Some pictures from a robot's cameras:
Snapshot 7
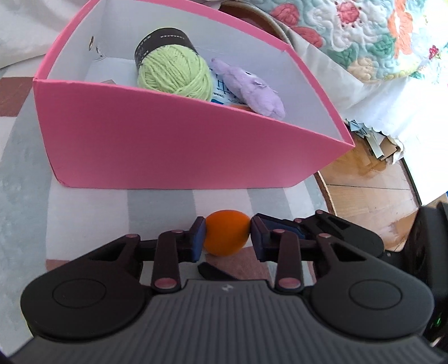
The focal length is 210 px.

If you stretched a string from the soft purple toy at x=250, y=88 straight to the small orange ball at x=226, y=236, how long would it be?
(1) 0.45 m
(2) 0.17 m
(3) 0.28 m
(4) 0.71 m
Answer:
2
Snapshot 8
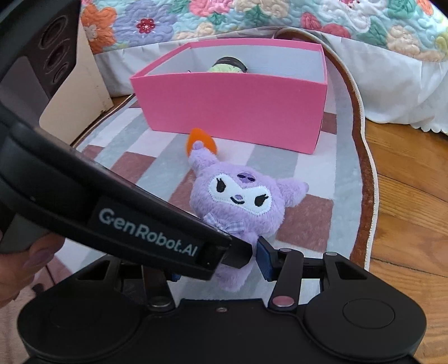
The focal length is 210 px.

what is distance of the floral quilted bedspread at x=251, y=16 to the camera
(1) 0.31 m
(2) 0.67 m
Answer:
1
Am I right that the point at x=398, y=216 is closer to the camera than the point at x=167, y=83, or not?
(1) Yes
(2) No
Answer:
1
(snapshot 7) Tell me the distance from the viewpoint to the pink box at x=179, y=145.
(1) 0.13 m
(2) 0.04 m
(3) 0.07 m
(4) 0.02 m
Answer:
1
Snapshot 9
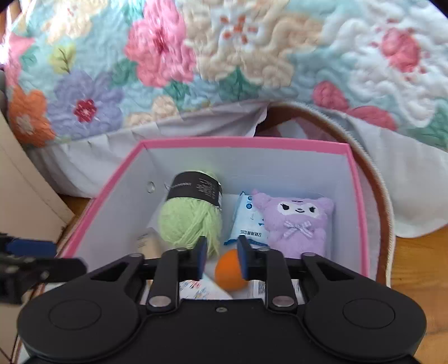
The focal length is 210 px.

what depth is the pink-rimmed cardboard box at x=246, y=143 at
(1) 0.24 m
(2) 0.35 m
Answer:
1
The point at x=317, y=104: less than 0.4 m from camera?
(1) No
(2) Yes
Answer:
2
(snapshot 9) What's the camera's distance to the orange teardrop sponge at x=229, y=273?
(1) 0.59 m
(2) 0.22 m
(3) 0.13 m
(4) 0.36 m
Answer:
2
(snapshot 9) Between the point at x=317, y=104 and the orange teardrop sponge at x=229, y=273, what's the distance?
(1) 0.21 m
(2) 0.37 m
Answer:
1
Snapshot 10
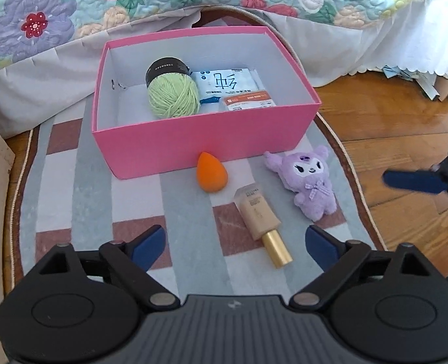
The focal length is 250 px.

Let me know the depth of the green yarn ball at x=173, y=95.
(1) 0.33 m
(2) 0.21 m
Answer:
1
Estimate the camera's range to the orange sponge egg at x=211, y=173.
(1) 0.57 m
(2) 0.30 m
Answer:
2
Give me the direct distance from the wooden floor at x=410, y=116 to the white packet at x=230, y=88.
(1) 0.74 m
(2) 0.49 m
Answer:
2
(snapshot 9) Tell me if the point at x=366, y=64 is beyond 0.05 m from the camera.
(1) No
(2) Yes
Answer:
2
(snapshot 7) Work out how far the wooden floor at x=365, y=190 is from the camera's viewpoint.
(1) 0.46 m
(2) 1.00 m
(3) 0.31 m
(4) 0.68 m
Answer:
1
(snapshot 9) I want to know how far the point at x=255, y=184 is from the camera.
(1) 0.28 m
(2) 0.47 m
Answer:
1
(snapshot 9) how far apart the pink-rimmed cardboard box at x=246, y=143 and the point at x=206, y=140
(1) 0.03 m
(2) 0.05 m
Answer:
2
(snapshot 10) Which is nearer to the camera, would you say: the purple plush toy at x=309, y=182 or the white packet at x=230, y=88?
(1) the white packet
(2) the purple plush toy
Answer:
2
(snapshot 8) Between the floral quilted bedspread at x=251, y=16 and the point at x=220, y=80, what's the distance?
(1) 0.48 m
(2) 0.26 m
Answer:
2
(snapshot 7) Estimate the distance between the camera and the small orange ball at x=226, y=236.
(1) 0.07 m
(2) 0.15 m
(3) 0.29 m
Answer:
2
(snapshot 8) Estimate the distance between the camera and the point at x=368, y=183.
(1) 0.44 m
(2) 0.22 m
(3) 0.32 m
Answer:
2
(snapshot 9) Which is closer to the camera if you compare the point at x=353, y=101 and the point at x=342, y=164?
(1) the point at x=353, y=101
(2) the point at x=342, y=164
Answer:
1
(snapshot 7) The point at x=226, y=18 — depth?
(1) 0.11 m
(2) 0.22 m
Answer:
2
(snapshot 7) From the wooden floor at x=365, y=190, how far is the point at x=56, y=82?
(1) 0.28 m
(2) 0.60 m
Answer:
2
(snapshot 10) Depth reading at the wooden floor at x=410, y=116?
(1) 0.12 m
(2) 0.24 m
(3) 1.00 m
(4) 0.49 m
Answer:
4
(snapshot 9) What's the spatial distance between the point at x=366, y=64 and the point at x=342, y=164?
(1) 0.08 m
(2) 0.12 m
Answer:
2
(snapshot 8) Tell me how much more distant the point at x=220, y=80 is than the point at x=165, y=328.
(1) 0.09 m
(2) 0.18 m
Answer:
2
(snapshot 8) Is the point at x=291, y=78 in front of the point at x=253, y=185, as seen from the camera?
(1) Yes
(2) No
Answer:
2
